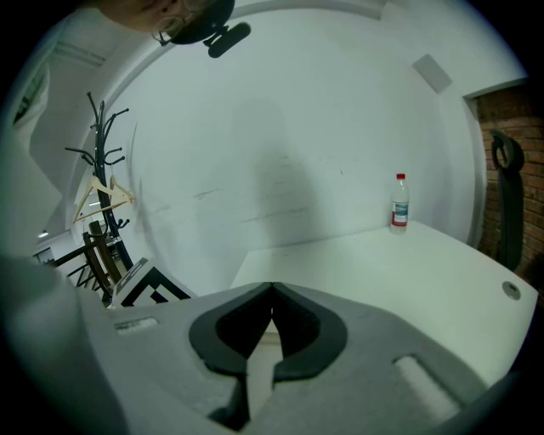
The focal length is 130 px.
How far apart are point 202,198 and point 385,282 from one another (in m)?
0.696

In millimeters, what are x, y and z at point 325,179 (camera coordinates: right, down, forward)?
(201, -139, 459)

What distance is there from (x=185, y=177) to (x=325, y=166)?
606mm

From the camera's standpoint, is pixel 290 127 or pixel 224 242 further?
pixel 224 242

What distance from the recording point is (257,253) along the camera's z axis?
52.0 centimetres

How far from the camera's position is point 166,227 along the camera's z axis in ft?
1.934

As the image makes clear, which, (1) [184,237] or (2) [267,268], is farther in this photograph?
(1) [184,237]

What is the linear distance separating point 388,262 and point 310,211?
12.43 inches

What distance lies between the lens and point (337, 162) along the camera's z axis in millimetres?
439

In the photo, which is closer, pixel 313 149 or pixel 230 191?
pixel 313 149

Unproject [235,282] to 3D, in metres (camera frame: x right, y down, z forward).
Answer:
(-0.117, 0.208, 0.368)

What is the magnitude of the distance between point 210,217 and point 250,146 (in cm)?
34.6

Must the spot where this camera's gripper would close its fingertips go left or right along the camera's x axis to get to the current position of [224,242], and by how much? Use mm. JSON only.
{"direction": "left", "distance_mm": 215}

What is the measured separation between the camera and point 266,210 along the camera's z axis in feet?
1.672

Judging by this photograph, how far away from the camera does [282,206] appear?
49.9 centimetres

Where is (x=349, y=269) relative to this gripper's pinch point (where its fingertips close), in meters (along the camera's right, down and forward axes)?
(0.221, 0.097, 0.206)

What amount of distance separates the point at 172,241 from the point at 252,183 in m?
0.570

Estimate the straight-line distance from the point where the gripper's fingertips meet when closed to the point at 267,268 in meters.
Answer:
0.325

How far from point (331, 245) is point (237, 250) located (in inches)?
15.85

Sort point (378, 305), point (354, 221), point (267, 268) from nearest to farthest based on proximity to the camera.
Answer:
point (378, 305) → point (267, 268) → point (354, 221)

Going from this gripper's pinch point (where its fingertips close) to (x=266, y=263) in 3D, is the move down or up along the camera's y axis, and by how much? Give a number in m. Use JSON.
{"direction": "down", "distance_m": 0.116}

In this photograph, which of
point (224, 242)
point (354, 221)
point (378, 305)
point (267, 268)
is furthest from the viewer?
point (224, 242)

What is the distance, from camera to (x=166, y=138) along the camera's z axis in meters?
0.471

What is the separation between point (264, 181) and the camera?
48.4 centimetres

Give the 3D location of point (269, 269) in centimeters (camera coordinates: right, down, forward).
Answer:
(-1.4, 17.6, 40.2)

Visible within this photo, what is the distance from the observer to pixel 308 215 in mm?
497

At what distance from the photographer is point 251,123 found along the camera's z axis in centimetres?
43.4
